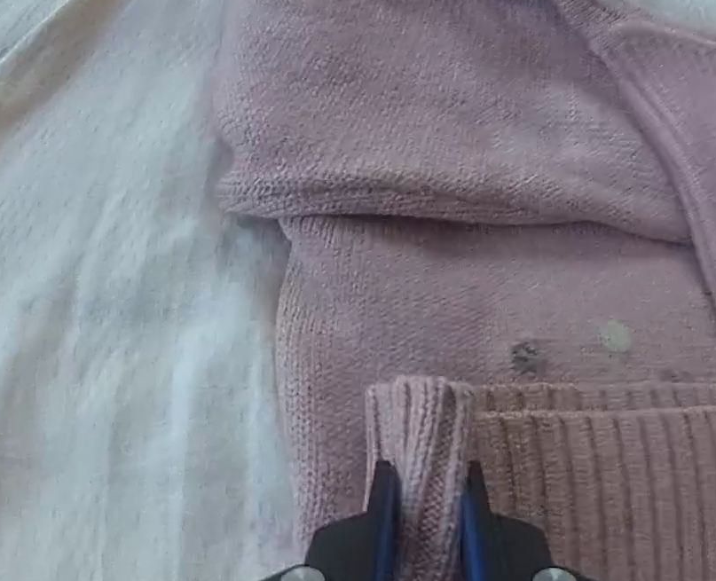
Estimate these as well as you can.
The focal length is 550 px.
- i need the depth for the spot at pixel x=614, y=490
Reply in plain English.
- It's roughly 129 mm from the lens.
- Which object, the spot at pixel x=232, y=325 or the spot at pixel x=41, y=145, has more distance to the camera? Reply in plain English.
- The spot at pixel x=41, y=145 lies farther out.
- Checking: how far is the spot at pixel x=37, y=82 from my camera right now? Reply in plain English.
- 197 mm from the camera.
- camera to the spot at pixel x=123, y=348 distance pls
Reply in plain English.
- Estimated at 153 mm.
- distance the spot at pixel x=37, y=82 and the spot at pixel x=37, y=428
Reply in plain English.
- Approximately 151 mm.
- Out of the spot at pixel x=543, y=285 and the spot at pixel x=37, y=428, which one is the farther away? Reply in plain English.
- My answer is the spot at pixel x=543, y=285.
